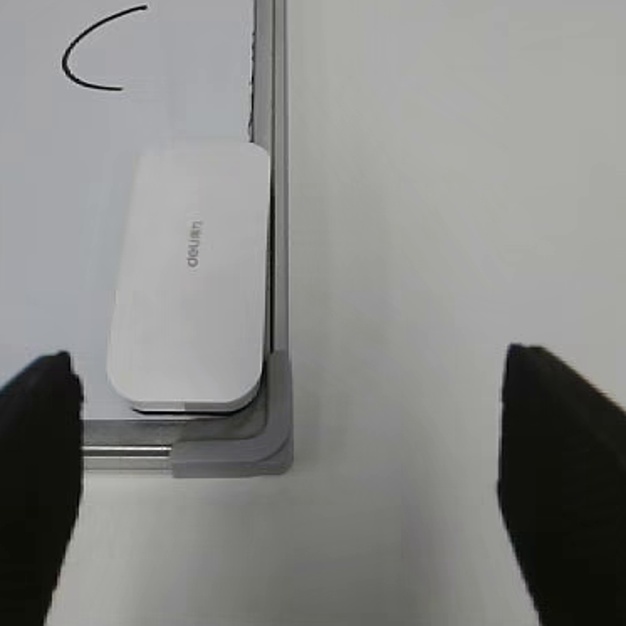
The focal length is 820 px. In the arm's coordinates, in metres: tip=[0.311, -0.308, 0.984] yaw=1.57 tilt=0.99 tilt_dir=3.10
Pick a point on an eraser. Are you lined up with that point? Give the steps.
Eraser: at (190, 272)
Where the gripper would land if it went straight down: (250, 619)
Offset right in the picture ≈ -0.027 m
Offset up in the picture ≈ 0.129 m
Picture right, in the arm's axes = (cos(yaw), sin(yaw)) = (cos(1.57), sin(1.57)) = (0.001, 1.000)
Picture up, in the arm's axes = (-sin(yaw), cos(yaw)) = (-1.000, 0.001)
Move = offset right * picture right + offset up * picture up = -0.027 * (0.001, 1.000) + 0.129 * (-1.000, 0.001) = (-0.129, -0.027) m
Target = tip + move = (0.311, -0.308) + (-0.129, -0.027) = (0.182, -0.335) m
Distance to move = sqrt((-0.129)^2 + (-0.027)^2) = 0.132 m
Lined up (within 0.02 m)? 0.132 >= 0.02, so no
